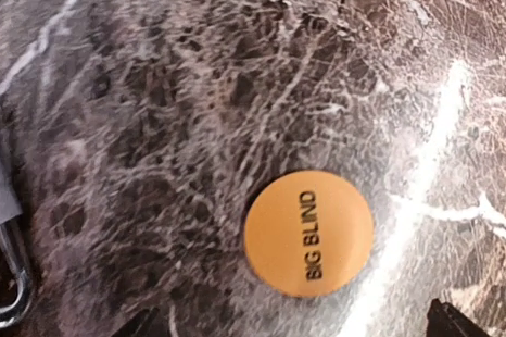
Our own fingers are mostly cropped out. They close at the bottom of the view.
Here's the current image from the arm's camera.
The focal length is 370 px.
from the fingertips, is the orange button under 9.5 cm away
Answer yes or no.
=> yes
